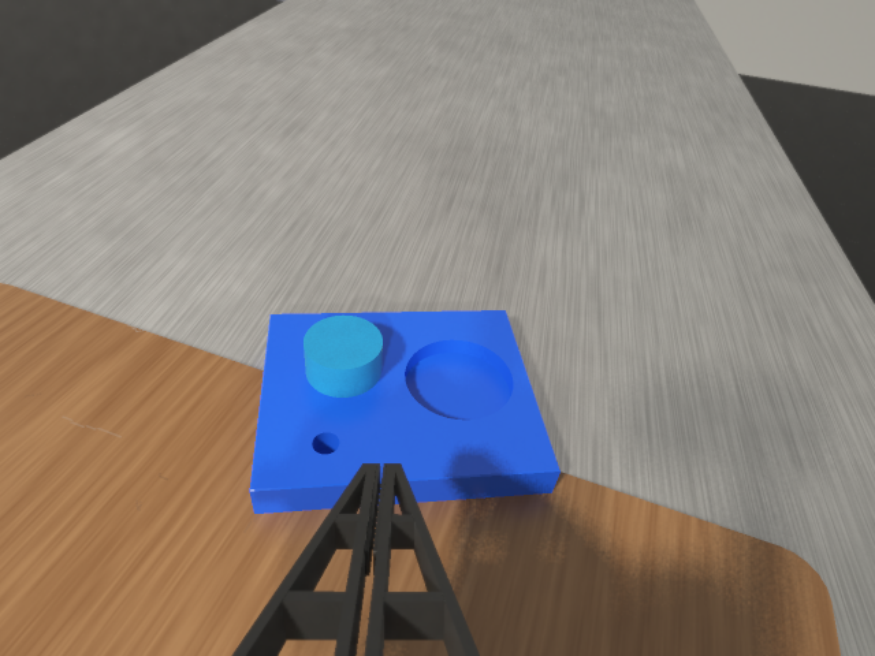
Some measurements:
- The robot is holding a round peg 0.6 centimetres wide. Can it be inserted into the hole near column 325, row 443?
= yes
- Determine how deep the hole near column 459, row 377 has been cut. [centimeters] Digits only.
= 0.8
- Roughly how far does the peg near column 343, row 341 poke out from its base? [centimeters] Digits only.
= 1.5
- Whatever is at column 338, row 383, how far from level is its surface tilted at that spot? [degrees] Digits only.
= 90
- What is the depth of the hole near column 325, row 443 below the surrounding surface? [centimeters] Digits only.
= 1.0
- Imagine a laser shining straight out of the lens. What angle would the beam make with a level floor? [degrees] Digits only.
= 42
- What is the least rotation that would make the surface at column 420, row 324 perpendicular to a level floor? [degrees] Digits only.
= 90
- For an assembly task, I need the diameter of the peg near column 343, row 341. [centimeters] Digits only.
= 3.0
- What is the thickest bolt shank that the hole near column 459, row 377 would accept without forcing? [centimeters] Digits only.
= 4.3
